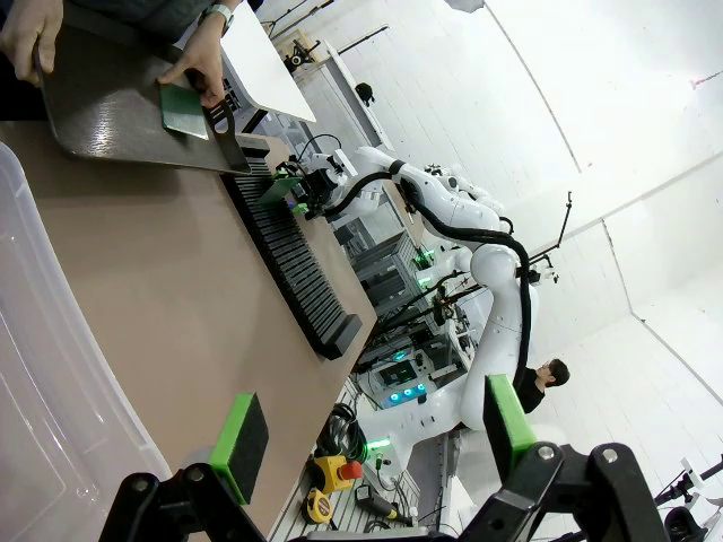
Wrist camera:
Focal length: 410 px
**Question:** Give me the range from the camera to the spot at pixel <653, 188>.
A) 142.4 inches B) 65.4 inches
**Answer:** A

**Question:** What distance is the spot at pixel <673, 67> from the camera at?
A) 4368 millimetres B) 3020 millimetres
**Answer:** B

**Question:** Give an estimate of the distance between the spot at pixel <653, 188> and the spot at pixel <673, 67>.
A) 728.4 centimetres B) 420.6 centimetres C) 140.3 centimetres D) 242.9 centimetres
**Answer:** C

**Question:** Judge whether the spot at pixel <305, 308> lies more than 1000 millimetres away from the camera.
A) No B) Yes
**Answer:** A

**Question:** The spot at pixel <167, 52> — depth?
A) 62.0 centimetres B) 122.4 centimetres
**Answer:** A

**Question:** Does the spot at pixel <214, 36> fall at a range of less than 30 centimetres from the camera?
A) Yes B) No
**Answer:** B

